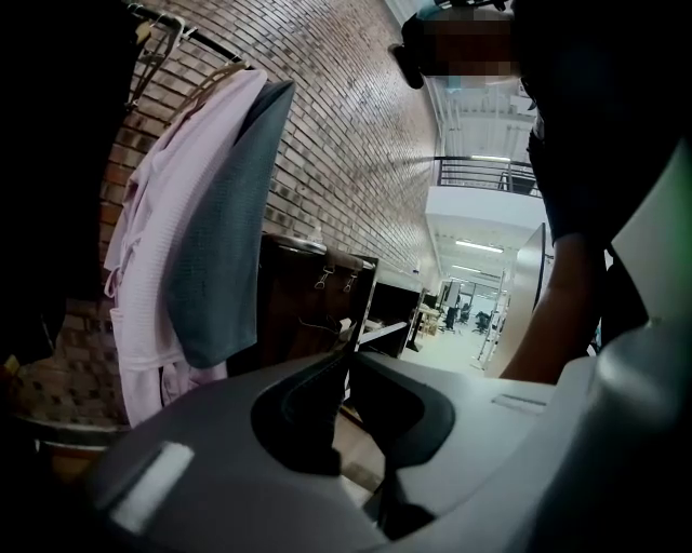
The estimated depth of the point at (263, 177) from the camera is 0.204 m.
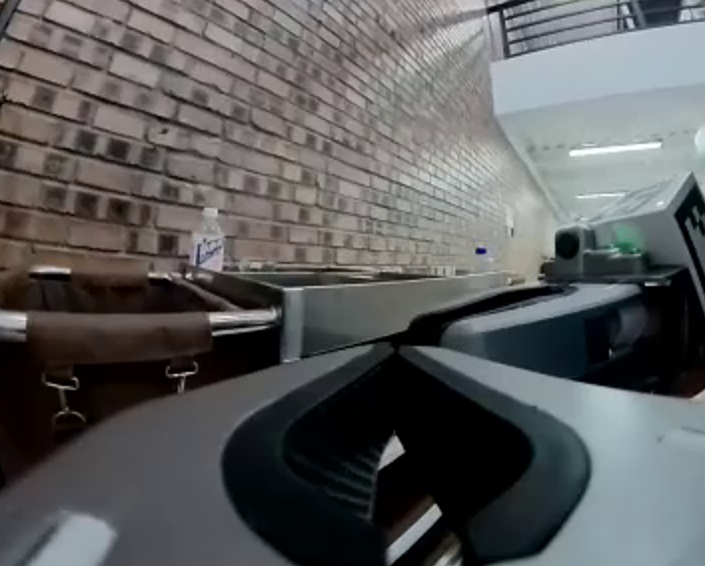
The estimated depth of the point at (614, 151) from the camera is 2.785 m.
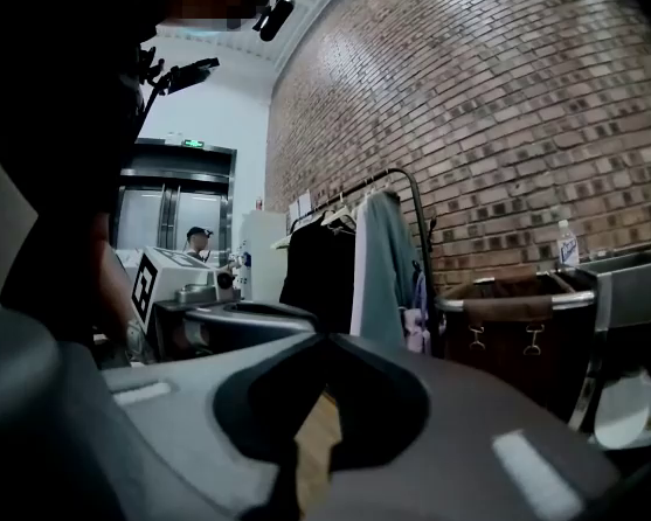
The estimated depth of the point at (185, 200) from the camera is 2.328 m.
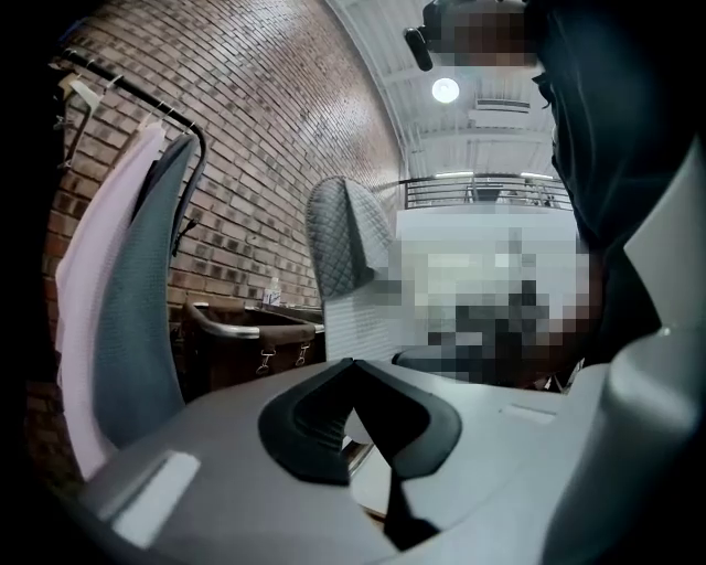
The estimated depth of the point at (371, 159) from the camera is 1.963 m.
